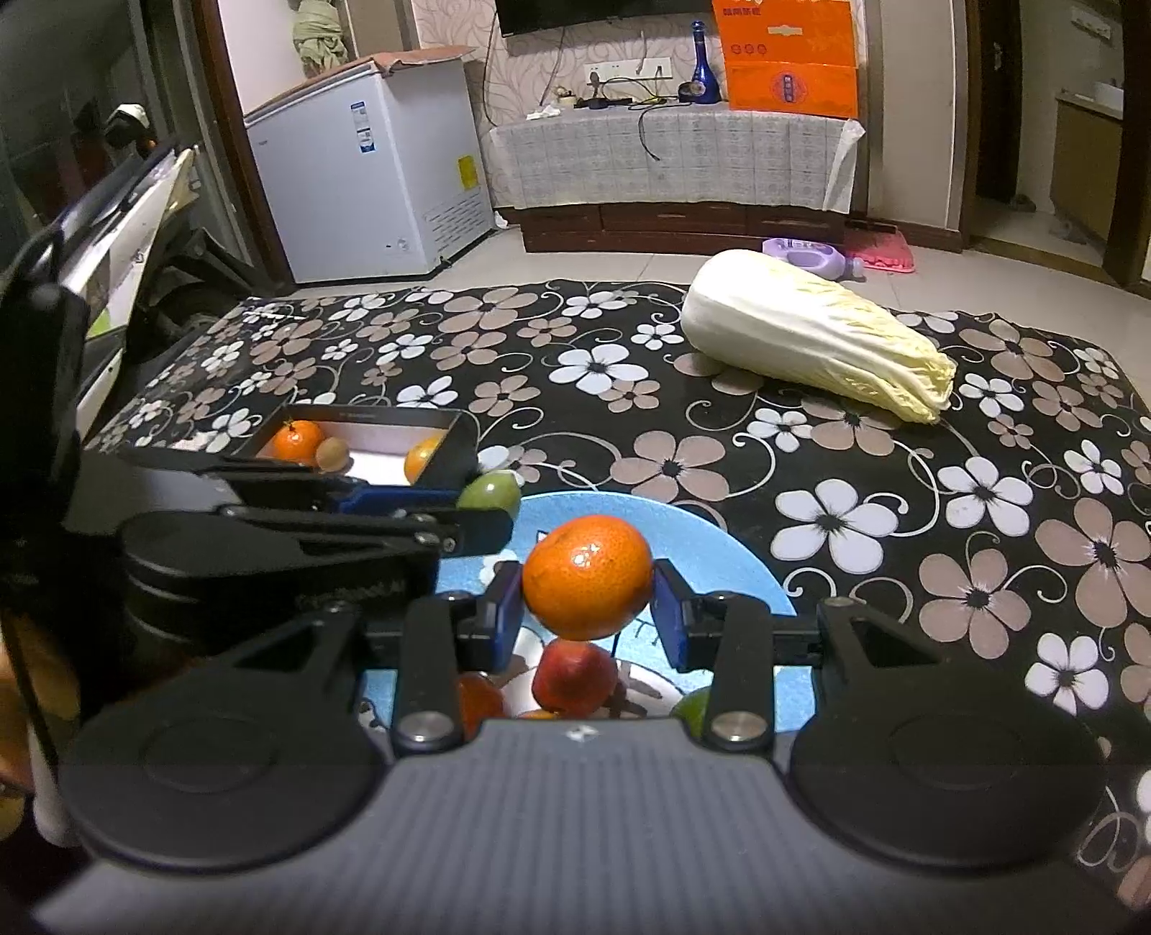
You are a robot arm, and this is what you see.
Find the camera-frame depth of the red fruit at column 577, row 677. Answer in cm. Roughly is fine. about 19cm
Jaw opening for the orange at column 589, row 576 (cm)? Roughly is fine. about 3cm
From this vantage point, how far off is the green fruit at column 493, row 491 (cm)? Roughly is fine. about 22cm
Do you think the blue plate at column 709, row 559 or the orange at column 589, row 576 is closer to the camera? the orange
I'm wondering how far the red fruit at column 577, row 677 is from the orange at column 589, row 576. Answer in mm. about 91mm
